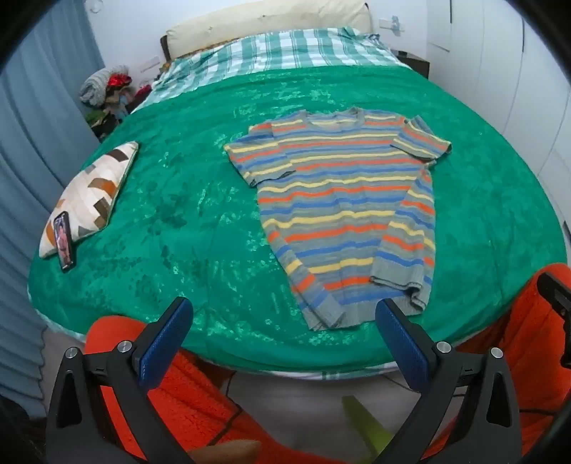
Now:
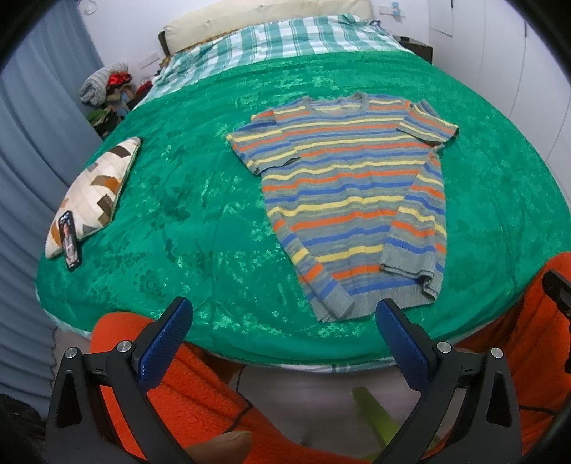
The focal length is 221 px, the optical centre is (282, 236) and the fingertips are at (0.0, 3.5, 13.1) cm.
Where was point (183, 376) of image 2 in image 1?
[178, 380]
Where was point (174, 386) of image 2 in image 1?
[169, 390]
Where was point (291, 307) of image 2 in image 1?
[283, 315]
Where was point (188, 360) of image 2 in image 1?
[182, 365]
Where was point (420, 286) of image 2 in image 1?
[408, 297]
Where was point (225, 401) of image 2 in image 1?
[218, 405]
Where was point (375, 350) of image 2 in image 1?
[364, 358]
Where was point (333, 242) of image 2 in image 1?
[326, 254]
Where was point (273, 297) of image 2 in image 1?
[266, 306]
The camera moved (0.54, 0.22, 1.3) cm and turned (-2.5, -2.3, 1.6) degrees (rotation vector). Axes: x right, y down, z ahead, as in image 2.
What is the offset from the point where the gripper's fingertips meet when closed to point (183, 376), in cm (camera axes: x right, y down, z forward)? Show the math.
In image 1: (178, 380)
Lens distortion: too large to triangulate
Estimated depth ~ 23.4 cm
Right of the camera ~ -13.5 cm
Down from the camera ~ 19.1 cm
From the fingertips = (right, down, depth) - fingertips = (-13.5, 19.1, 23.4) - (0.0, 3.5, 13.1) = (-13.5, 15.6, 10.3) cm
Between the fingers? no
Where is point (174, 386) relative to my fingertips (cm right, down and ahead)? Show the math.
In image 1: (169, 390)
Lens distortion: too large to triangulate
Estimated depth ~ 20.7 cm
Right of the camera ~ -13.8 cm
Down from the camera ~ 19.2 cm
From the fingertips = (right, down, depth) - fingertips = (-13.8, 19.2, 20.7) - (0.0, 3.5, 13.1) = (-13.8, 15.7, 7.6) cm
Between the fingers? no
